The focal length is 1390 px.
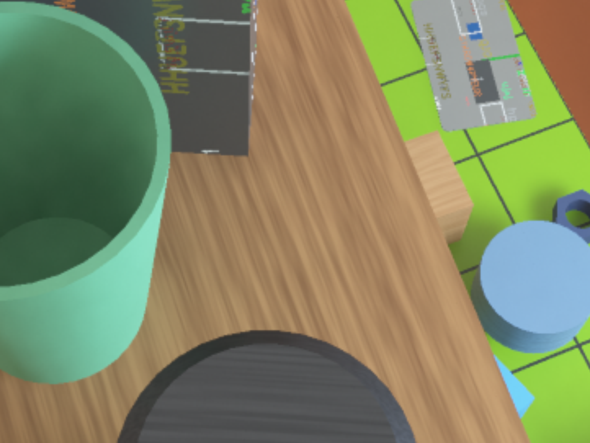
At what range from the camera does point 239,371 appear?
9.45 inches

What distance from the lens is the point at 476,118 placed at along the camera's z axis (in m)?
0.78

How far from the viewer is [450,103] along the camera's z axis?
78.2cm

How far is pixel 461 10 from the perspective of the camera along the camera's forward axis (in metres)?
0.81

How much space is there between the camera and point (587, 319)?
2.406ft

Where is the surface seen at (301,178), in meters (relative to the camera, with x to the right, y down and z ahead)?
(0.002, -0.012, 0.404)

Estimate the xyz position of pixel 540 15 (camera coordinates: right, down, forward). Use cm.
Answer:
(29.1, -24.4, 167.0)

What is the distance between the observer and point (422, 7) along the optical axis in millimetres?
807

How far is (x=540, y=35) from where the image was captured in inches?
65.31

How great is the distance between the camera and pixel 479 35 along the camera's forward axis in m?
0.80

